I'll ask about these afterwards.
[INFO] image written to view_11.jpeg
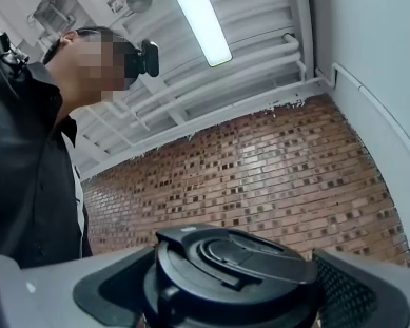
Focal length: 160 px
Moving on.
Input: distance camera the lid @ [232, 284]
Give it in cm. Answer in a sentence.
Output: Along the camera's viewing axis, the lid @ [232, 284] is 7.2 cm out.
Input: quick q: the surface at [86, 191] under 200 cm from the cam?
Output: no
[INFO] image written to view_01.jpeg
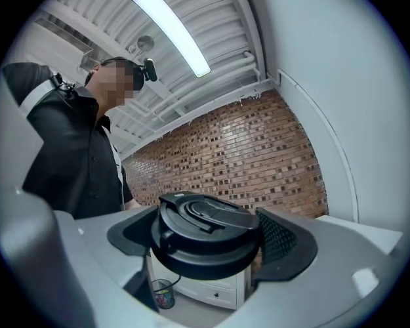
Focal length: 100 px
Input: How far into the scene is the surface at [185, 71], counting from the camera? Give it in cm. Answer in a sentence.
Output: The surface at [185, 71] appears at a camera distance of 119.5 cm.
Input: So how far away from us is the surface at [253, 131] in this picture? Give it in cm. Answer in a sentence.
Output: Seen from the camera, the surface at [253, 131] lies at a depth of 109.4 cm.
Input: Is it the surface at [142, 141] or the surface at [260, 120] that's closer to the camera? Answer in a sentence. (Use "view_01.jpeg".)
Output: Looking at the surface at [142, 141] and the surface at [260, 120], what sits nearer the lens is the surface at [260, 120].
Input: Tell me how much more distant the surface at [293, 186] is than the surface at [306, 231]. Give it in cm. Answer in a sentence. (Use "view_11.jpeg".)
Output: The depth of the surface at [293, 186] exceeds that of the surface at [306, 231] by 18.3 cm.
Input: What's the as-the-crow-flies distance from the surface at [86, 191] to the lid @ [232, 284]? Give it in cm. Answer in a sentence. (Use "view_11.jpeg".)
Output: The direct distance between the surface at [86, 191] and the lid @ [232, 284] works out to 321.8 cm.
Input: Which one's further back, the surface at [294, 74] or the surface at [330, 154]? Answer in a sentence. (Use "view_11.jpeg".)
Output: Between the surface at [294, 74] and the surface at [330, 154], the one lying at greater depth is the surface at [294, 74].
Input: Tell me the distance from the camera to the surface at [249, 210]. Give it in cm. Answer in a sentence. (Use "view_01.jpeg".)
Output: The range from the camera to the surface at [249, 210] is 91.2 cm.
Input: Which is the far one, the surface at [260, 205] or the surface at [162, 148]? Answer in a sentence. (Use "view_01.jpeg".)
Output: Ranking the surface at [260, 205] and the surface at [162, 148] by depth, the farther comes out as the surface at [162, 148].
